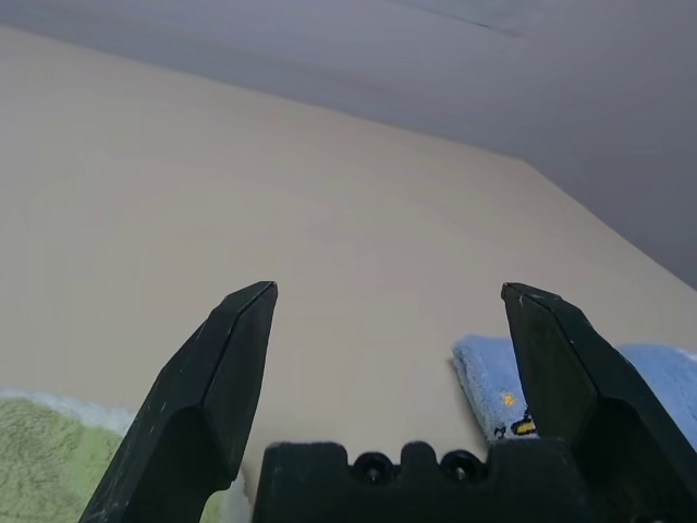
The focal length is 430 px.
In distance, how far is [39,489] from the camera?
138 millimetres

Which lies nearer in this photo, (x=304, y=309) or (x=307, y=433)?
(x=307, y=433)

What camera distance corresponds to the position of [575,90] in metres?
0.801

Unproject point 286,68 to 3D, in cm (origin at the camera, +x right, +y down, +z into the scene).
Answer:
(-10.2, -34.0, 76.2)

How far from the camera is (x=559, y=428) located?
9.1 centimetres

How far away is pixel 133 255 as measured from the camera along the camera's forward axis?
0.898 ft

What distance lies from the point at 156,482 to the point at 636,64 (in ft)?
3.239

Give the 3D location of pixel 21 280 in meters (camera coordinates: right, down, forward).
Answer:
(-0.173, 0.011, 0.227)

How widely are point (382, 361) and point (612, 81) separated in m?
0.822

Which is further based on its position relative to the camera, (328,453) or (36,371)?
(36,371)

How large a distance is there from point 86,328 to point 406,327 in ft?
0.602

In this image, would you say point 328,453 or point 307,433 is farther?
point 307,433

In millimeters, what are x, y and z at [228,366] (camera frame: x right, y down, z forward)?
(-24, 22, 90)

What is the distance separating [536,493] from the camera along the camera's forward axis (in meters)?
0.058

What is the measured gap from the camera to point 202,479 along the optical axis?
0.276 feet

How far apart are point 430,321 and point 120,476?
0.816 feet

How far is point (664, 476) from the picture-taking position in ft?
0.221

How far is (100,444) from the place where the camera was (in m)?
0.157

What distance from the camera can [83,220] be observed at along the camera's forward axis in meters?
0.293

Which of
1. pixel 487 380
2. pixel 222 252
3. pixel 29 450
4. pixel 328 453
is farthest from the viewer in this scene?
pixel 222 252

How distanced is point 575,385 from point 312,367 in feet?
0.523

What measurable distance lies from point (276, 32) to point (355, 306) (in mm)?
624

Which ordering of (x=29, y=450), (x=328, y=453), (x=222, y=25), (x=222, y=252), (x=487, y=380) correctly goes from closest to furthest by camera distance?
1. (x=328, y=453)
2. (x=29, y=450)
3. (x=487, y=380)
4. (x=222, y=252)
5. (x=222, y=25)
